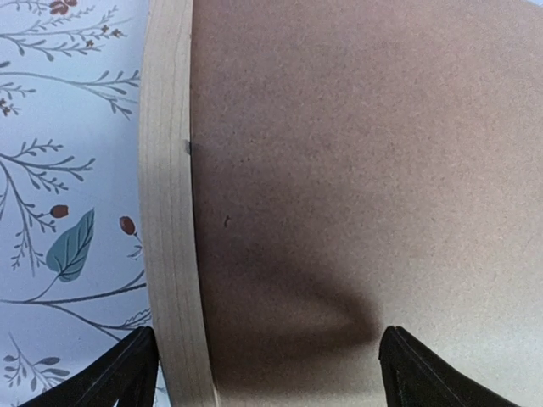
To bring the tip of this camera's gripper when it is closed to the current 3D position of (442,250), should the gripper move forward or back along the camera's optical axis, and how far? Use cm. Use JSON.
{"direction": "forward", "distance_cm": 2.0}

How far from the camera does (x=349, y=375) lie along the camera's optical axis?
106mm

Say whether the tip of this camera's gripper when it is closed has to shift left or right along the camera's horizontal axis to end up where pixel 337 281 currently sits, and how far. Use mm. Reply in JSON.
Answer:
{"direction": "right", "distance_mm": 26}

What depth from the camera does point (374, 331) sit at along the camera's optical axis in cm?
10.7

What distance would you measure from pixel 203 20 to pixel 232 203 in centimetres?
8.1

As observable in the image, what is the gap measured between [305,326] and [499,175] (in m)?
0.126

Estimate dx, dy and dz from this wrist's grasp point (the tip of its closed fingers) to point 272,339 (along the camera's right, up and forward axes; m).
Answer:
(0.001, -0.003, 0.011)

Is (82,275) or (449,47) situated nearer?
(82,275)

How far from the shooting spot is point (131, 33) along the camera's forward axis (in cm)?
10.9

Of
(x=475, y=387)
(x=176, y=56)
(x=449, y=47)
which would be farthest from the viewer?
(x=449, y=47)

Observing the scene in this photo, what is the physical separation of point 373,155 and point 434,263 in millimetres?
56

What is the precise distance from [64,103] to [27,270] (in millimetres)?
74

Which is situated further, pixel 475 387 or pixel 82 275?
pixel 82 275

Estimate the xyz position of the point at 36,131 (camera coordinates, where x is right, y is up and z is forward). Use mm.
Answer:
(-100, 29, 94)

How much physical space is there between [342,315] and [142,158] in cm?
9.6

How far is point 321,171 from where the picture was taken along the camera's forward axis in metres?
0.110

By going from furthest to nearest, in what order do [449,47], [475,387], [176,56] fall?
1. [449,47]
2. [176,56]
3. [475,387]

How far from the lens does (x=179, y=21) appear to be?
0.098 meters

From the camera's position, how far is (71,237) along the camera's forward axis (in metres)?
0.099

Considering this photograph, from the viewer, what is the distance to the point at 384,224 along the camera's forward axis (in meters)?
0.111

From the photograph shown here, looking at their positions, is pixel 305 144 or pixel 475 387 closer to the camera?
pixel 475 387

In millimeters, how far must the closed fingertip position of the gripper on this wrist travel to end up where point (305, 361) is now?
23

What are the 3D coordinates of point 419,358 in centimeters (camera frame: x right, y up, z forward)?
(4.4, -4.6, 6.8)

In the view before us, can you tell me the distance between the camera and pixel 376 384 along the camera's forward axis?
107mm

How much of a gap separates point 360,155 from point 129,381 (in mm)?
117

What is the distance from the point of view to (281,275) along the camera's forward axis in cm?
10.5

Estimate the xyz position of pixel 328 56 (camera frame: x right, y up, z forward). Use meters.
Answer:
(0.026, 0.062, 0.114)
